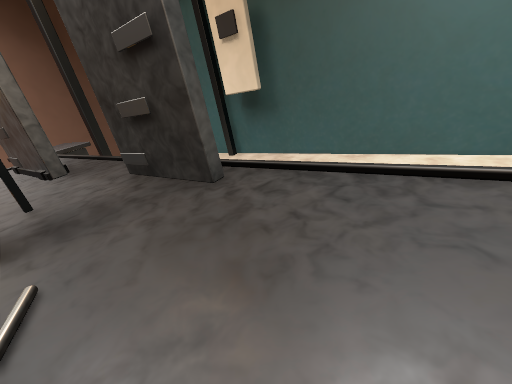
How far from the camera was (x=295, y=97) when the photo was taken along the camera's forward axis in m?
3.295

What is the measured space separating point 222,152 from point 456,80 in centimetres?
344.9

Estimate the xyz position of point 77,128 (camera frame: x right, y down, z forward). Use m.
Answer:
(-3.734, -1.329, 5.000)

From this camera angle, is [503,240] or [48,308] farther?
[48,308]

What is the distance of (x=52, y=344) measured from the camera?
1.034 feet

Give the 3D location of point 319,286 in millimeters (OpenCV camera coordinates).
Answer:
(85, 126, 319)

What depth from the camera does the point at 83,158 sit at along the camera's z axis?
5.340 feet

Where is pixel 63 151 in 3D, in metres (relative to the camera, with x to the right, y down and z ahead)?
(-2.575, -0.542, 3.196)

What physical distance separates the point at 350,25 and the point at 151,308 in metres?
3.221

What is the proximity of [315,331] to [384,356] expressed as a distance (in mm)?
68

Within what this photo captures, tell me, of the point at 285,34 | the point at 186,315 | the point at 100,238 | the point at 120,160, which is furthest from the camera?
the point at 285,34

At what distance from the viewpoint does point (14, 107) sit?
1.087 m

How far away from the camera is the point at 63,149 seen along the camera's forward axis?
10.480 ft

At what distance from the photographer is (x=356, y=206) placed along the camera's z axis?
477 millimetres

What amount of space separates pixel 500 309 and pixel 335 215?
0.813ft

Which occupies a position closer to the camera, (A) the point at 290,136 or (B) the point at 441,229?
(B) the point at 441,229

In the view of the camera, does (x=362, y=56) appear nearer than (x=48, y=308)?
No

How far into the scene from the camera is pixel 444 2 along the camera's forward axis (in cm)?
214.2

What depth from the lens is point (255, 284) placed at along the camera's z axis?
343mm

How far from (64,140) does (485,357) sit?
247.60 inches

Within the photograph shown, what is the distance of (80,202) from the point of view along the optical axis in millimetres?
821

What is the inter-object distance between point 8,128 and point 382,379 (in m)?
1.855

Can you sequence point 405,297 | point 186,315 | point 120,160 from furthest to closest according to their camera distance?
point 120,160
point 186,315
point 405,297
